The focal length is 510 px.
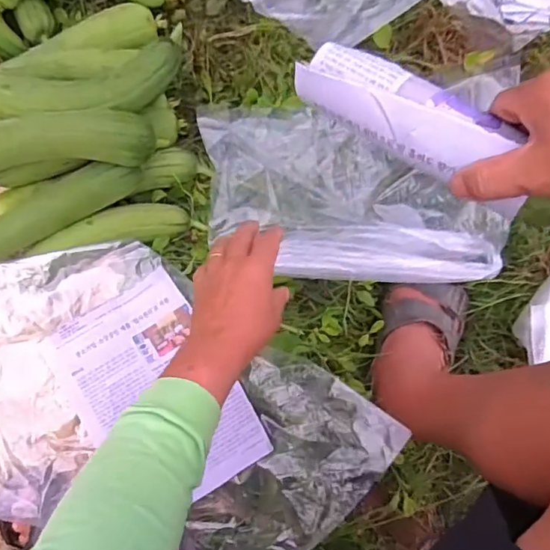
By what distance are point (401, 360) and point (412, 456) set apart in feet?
0.531

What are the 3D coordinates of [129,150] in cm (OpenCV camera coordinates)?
(-16.5, -13.7, 58.0)

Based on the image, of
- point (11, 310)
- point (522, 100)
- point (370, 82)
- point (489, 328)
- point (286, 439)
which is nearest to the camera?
point (522, 100)

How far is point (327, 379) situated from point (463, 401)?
6.09 inches

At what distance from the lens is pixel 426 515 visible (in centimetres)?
67.8

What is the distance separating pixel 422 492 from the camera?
2.245 feet

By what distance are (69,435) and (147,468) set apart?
368 millimetres

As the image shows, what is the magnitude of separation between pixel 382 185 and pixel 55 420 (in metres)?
0.520

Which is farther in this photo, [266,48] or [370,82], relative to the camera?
[266,48]

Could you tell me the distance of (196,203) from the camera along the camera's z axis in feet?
2.324

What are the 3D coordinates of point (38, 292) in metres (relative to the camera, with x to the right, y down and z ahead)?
(-0.312, 0.024, 0.652)

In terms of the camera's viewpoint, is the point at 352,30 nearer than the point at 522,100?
No

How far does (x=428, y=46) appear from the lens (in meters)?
0.757

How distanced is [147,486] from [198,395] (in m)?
0.087

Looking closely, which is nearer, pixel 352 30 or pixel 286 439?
pixel 286 439

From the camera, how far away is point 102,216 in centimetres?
65.4

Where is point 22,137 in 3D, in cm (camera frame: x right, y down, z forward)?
(-28.7, -15.4, 57.6)

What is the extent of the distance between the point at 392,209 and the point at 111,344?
39.8 cm

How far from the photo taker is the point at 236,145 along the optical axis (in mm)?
690

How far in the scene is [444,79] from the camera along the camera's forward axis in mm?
764

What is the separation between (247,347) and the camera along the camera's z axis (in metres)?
0.429

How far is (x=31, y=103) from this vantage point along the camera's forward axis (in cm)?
61.2

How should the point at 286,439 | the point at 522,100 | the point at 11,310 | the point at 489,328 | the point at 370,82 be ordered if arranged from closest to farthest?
the point at 522,100, the point at 370,82, the point at 286,439, the point at 11,310, the point at 489,328
